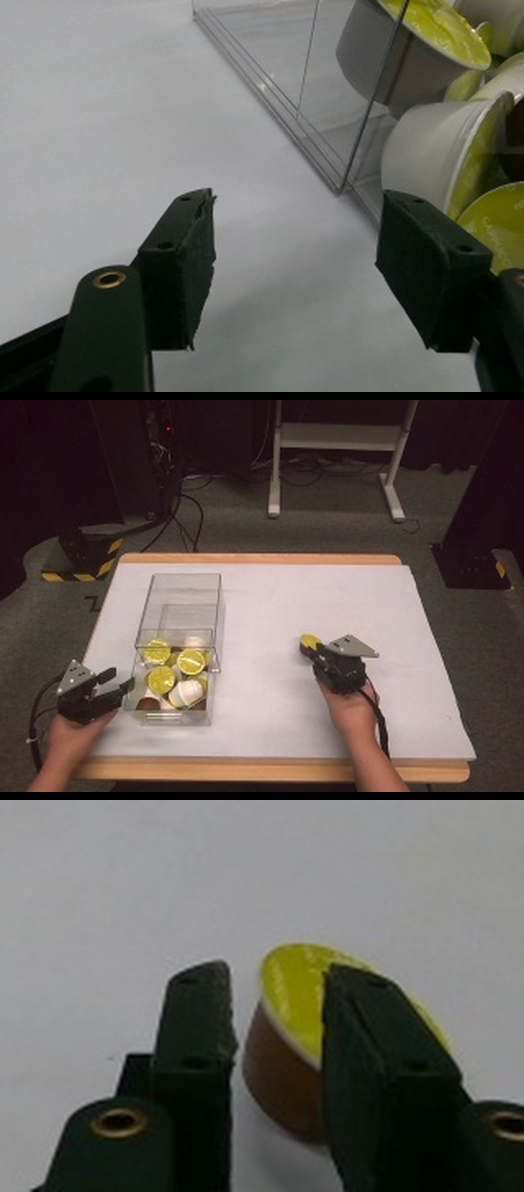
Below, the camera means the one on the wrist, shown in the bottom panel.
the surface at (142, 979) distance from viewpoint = 21.6 cm.
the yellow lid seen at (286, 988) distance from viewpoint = 17.4 cm.
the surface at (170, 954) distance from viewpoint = 22.3 cm.
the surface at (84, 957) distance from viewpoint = 22.1 cm.
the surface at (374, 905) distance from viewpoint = 24.3 cm.
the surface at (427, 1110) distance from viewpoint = 7.8 cm.
